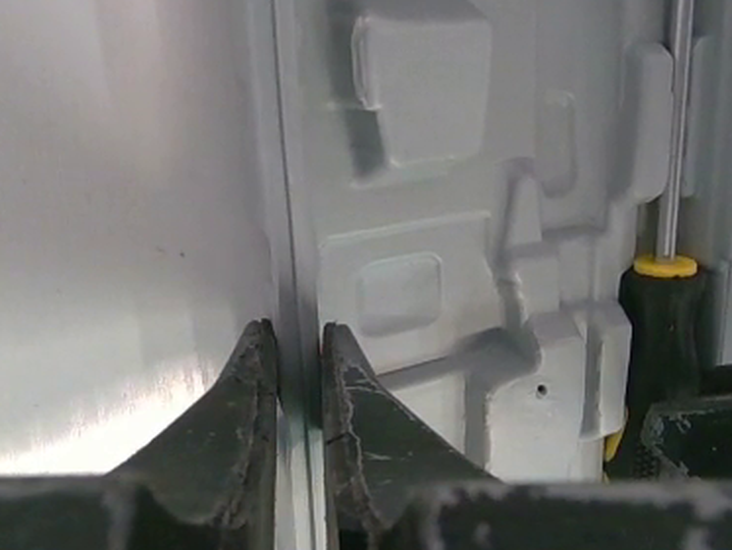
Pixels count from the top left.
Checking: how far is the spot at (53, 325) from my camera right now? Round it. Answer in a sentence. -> The z-distance from the camera to the spot at (53, 325) is 0.14 meters.
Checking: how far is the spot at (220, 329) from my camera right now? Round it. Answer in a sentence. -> The z-distance from the camera to the spot at (220, 329) is 0.16 meters.
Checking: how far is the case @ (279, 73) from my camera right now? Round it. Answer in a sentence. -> The z-distance from the camera to the case @ (279, 73) is 0.14 meters.
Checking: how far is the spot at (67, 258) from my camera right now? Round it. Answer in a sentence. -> The z-distance from the camera to the spot at (67, 258) is 0.14 meters.
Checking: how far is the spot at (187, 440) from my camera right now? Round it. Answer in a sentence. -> The z-distance from the camera to the spot at (187, 440) is 0.09 meters.
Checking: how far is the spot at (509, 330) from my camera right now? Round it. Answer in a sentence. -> The z-distance from the camera to the spot at (509, 330) is 0.19 meters.
